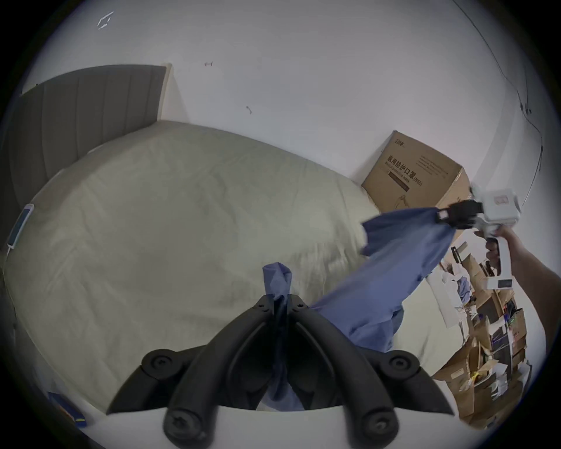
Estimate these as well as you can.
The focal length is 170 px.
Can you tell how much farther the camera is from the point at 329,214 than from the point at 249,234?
Just about 19.7cm.
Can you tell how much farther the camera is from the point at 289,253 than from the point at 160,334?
Just about 20.2cm.
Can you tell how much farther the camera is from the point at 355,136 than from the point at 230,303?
Just about 69.2cm.
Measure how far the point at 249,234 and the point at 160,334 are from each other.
approx 25.4cm
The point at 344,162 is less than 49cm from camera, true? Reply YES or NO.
NO
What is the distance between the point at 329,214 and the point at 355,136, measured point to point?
I'd say 73.5cm.
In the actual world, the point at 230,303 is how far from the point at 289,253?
They're about 16.7cm apart.
